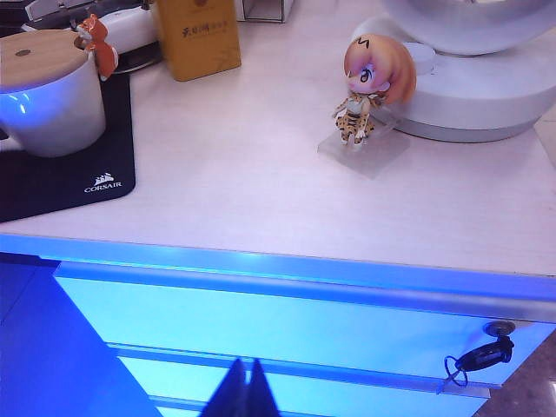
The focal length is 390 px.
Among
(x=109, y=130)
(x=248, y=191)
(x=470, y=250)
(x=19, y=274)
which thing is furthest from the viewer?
(x=19, y=274)

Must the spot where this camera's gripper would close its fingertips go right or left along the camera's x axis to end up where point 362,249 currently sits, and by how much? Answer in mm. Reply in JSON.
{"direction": "right", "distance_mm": 66}

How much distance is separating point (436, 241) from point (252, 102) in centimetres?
24.4

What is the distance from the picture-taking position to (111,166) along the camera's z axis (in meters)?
0.351

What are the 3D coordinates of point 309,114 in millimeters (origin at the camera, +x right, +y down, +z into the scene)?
(28, -96, 406)

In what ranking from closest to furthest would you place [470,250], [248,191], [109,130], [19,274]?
[470,250] < [248,191] < [109,130] < [19,274]

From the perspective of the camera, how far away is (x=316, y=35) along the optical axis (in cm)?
53.9

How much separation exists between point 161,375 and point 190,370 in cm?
5.2

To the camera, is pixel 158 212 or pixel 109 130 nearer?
pixel 158 212

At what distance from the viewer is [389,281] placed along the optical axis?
0.285 meters

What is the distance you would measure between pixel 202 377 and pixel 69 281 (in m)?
0.216

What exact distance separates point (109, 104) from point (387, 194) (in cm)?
30.6

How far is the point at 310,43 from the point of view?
520 mm

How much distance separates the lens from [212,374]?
0.474 m

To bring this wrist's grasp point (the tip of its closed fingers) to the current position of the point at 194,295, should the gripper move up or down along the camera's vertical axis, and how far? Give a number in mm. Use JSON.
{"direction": "down", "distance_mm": 40}

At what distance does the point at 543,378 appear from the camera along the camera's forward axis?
0.946m

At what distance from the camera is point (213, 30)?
1.440 feet

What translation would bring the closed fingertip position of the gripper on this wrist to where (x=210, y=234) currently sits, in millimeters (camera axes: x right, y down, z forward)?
(-46, -17, 202)

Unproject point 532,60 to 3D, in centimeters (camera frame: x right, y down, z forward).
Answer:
(22.6, -13.3, 35.9)

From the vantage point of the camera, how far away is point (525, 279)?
268mm

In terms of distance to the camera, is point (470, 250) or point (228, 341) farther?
point (228, 341)

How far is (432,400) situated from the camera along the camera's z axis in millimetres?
447

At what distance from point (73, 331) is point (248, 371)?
2.725ft

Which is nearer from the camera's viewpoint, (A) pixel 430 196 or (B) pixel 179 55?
(A) pixel 430 196

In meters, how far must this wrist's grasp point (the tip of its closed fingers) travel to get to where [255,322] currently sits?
0.278

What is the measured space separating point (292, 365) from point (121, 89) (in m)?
0.358

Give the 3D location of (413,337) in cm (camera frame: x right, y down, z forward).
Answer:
(11.5, 11.4, 34.8)
